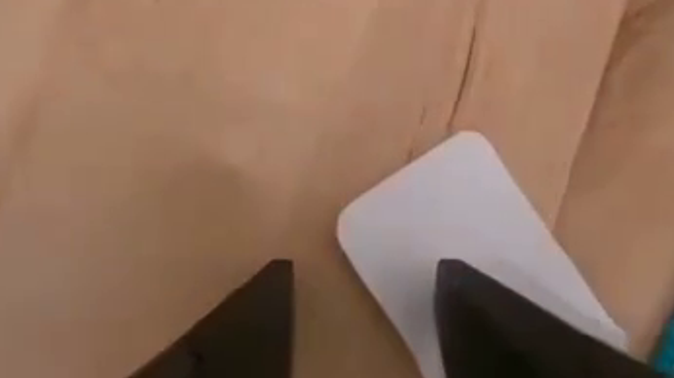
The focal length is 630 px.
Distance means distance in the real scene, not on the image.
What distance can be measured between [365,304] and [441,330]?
1.3cm

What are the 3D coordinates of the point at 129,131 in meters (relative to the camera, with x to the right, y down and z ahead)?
(-0.034, -0.009, 0.102)

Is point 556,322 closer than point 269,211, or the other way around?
point 556,322

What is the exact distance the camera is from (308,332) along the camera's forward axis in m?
0.105

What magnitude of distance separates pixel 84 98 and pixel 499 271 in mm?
76

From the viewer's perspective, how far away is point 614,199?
11.7 centimetres

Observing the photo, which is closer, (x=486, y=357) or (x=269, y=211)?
(x=486, y=357)

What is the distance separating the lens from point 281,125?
0.351 ft

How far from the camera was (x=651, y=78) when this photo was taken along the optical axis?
121mm

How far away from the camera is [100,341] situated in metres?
0.100

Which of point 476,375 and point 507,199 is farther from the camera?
point 507,199

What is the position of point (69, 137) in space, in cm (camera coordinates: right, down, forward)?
(-4.3, -0.8, 10.0)

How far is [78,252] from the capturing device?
0.099 m

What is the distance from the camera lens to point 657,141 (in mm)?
120

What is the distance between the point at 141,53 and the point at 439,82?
0.169ft

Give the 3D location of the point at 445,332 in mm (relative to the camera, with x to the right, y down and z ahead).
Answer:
(17, 23, 102)

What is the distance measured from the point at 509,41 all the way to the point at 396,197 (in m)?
0.036

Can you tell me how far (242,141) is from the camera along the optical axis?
0.346 ft

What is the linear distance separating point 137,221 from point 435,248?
50 mm

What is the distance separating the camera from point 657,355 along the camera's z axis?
0.379 feet
